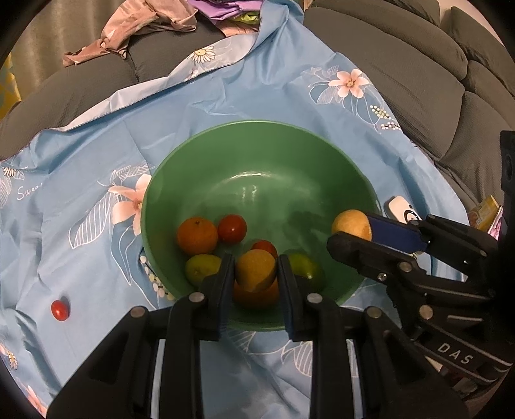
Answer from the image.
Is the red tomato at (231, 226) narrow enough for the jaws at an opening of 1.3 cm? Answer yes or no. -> No.
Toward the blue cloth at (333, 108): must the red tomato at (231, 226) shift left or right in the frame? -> Right.
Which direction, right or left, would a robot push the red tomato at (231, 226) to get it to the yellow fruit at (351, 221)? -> Right.
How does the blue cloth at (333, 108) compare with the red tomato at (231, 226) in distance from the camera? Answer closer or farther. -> Farther.
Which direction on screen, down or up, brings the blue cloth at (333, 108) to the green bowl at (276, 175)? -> Down.
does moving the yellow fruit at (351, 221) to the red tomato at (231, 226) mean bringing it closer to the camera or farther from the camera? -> Farther.
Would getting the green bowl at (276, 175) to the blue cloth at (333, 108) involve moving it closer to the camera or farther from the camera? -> Farther.
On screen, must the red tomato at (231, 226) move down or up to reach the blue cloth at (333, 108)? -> Up.
